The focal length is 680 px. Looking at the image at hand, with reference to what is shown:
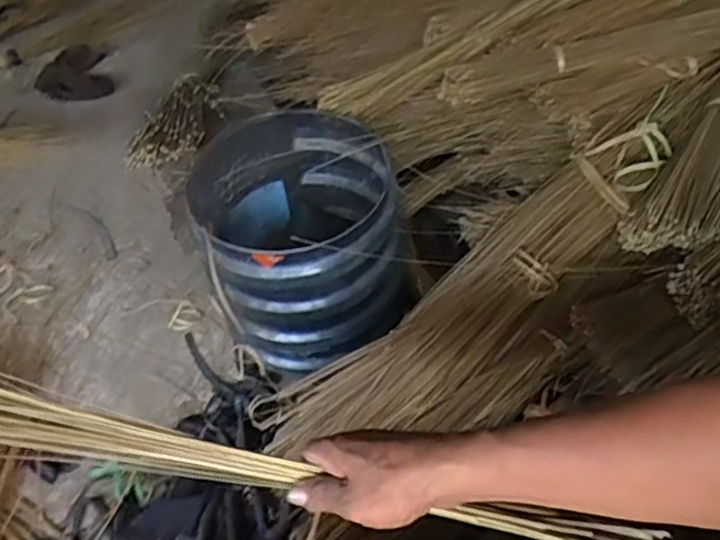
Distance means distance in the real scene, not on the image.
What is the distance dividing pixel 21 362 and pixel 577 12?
931mm

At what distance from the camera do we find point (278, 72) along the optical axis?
1029 millimetres

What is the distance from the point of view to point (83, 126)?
1.388 meters

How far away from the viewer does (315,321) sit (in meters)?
0.835

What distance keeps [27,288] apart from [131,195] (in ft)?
0.770

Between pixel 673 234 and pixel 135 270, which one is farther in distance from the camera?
pixel 135 270

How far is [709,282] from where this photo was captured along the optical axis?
0.675 metres

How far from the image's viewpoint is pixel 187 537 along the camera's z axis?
31.94 inches

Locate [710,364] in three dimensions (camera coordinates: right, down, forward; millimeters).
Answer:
(344, 93, 666)

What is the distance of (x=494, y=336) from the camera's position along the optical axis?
78.6 centimetres

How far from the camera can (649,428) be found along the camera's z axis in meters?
0.397

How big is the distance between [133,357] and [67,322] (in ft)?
0.490

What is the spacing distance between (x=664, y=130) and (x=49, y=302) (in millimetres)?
942

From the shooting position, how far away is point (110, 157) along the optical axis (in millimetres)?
1334

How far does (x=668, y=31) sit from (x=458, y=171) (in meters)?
0.313

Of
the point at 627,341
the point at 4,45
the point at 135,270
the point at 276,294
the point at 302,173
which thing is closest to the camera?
the point at 627,341

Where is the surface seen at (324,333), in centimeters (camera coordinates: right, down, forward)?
(-4.6, 8.1, 87.0)

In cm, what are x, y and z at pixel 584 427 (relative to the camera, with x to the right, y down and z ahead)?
(13.8, 9.7, 41.7)

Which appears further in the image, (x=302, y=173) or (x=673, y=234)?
(x=302, y=173)

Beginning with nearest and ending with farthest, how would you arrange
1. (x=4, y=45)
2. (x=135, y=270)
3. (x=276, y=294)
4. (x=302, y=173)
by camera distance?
(x=276, y=294), (x=302, y=173), (x=135, y=270), (x=4, y=45)

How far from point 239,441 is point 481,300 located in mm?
357

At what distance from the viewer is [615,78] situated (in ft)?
2.718
